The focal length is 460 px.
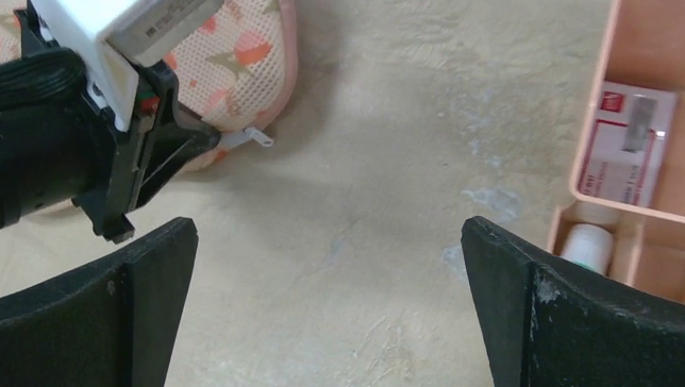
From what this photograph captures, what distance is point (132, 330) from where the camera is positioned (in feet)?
0.334

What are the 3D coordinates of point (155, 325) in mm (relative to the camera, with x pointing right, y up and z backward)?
(-47, -33, -115)

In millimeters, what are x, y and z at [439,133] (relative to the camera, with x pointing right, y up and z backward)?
(58, 36, -276)

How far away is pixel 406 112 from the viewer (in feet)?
0.933

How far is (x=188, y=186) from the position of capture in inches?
13.00

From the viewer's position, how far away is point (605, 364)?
0.242 ft

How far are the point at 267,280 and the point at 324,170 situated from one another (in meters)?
0.080

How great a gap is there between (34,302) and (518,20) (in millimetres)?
276

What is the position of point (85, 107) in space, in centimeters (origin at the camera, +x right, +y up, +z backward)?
(-10.2, 3.4, -17.8)

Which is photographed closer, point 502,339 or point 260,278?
point 502,339

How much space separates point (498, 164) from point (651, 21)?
0.101 metres

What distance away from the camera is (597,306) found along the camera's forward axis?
0.078m

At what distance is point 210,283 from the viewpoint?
0.313 meters

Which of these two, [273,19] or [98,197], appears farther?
[273,19]

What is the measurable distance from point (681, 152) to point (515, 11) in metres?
0.118

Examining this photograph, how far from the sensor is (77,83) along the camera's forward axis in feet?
0.566

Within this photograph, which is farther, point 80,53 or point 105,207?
point 105,207

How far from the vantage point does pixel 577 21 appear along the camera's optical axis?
10.18 inches

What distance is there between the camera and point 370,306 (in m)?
0.275

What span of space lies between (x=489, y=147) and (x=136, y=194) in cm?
19.5

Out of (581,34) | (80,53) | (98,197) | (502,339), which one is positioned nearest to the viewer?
(502,339)

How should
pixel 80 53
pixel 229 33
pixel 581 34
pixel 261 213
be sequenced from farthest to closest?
pixel 261 213, pixel 229 33, pixel 581 34, pixel 80 53

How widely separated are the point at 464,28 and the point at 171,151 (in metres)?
0.191
